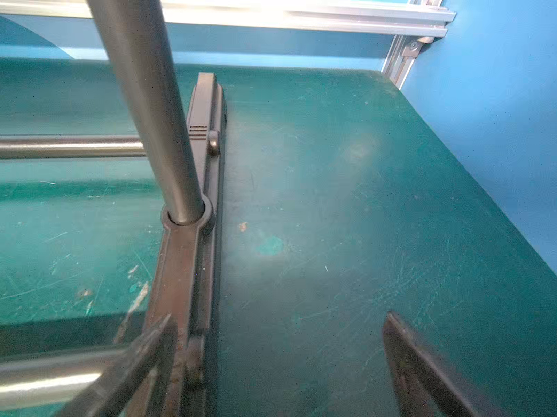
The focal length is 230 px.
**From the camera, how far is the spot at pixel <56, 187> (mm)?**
Depth: 201 mm.

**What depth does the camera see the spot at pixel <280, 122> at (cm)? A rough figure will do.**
30 cm.

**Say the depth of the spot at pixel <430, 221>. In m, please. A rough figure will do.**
0.23 m from the camera.

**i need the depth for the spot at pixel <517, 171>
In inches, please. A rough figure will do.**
I'd estimate 10 in.

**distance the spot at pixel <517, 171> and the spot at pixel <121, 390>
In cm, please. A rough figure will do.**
Around 36 cm.

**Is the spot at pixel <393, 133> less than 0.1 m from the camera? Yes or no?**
no

